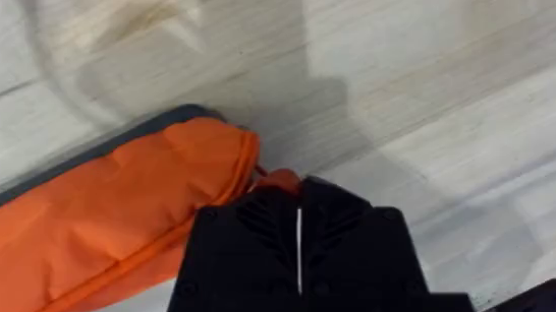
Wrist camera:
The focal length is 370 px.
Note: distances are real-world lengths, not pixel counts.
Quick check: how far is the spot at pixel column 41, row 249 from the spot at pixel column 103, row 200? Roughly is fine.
33 millimeters
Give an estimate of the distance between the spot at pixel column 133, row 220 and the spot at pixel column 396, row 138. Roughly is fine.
187 millimeters
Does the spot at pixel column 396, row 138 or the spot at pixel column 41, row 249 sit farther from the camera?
The spot at pixel column 396, row 138
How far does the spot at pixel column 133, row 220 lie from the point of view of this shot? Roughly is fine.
192 millimeters
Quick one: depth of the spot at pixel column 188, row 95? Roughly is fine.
233 millimeters
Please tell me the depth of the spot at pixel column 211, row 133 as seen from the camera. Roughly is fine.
212 millimeters
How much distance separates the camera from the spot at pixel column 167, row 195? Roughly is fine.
195 millimeters
